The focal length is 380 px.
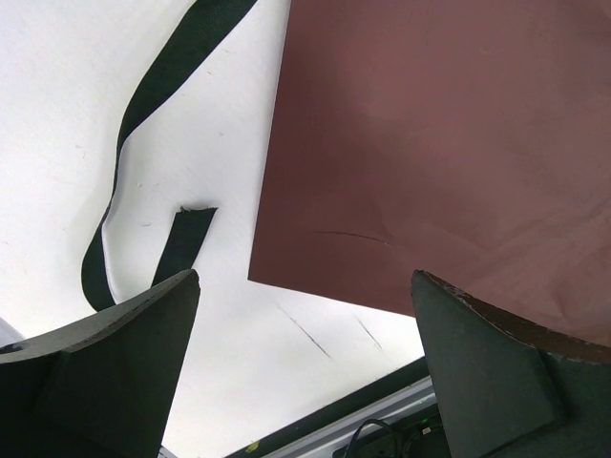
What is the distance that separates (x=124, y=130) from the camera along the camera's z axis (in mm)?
243

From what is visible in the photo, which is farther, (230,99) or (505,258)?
(505,258)

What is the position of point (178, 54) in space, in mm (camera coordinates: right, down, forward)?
(-76, -106, 219)

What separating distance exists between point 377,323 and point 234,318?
4.46 inches

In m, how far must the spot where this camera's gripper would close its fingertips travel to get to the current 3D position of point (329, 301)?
0.14

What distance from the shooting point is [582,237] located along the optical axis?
249mm

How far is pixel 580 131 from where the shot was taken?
221 millimetres

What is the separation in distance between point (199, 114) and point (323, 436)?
0.999ft

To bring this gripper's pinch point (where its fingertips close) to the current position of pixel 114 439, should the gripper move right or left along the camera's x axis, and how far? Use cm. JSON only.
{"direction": "left", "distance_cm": 4.3}

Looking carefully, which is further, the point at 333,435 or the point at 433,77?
the point at 333,435

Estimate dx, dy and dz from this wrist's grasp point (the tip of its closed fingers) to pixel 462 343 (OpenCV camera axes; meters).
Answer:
(0.043, 0.012, -0.050)

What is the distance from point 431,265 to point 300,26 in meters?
0.18

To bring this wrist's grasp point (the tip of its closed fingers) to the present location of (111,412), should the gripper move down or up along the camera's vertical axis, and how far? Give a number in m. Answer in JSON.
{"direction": "down", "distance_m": 0.023}

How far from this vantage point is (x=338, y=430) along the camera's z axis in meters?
0.35

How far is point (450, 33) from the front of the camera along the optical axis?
8.10 inches

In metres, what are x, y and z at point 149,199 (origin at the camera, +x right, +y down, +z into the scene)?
(-0.111, -0.025, 0.263)

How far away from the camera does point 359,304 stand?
0.934ft

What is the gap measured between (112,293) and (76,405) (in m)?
0.25

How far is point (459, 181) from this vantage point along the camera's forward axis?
0.787 ft

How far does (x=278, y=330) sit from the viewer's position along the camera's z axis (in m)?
0.30

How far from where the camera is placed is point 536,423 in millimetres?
68

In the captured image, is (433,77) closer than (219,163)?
Yes

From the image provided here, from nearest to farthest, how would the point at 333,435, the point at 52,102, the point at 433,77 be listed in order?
the point at 433,77, the point at 52,102, the point at 333,435

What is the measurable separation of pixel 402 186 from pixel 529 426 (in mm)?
188

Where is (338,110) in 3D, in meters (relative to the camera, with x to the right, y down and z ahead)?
(0.019, -0.076, 0.227)

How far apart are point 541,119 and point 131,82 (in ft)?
0.82

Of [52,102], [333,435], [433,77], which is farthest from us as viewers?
[333,435]
